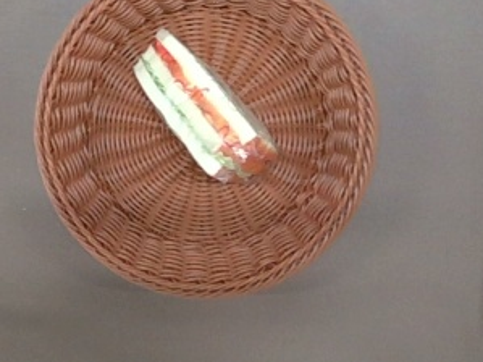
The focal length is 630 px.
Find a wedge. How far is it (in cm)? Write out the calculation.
Position in the image: (202, 107)
Edge pixels: (175, 133), (225, 87)
Size in pixels = sqrt((225 - 175)^2 + (133 - 87)^2) = 68 px
Physical size ≈ 5.2 cm
Distance from the camera = focal length * physical size / size in pixels = 630 * 5.2 / 68 = 48.2 cm
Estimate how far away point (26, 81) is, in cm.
59.0
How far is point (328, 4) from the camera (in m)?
0.559
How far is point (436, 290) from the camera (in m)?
0.614
